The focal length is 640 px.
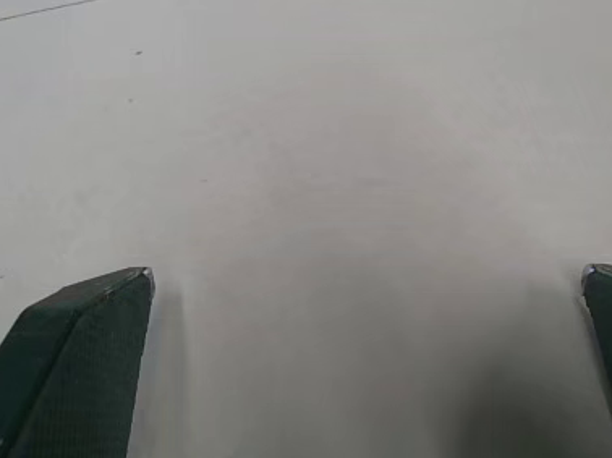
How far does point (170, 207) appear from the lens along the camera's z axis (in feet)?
0.434

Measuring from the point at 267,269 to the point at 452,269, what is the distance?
0.033 m

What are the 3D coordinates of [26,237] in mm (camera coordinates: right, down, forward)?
(-57, 2, 130)

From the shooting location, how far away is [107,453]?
0.248ft

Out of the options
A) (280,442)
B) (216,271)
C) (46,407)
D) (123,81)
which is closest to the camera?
(46,407)

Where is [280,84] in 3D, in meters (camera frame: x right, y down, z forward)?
(-0.006, -0.036, 0.163)

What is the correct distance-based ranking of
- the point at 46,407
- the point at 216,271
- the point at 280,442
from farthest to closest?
the point at 216,271 > the point at 280,442 > the point at 46,407

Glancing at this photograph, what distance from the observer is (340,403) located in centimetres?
9.6

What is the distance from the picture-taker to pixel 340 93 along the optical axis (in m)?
0.157

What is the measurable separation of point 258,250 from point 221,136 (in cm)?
3.9

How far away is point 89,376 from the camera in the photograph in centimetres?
7.4

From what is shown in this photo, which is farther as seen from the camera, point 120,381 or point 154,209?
point 154,209

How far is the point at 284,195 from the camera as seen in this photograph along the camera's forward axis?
0.132 metres

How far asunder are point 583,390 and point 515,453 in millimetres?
15

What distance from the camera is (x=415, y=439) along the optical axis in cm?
9.1

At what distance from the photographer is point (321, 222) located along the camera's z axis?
124mm

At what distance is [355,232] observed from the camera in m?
0.122

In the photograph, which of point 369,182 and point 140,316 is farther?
point 369,182

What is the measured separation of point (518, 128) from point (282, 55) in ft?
0.220

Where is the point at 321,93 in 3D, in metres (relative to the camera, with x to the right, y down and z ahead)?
(0.004, -0.033, 0.158)

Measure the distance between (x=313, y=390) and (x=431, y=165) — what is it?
2.26 inches

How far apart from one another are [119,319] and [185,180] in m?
0.058

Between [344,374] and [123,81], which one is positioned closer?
[344,374]
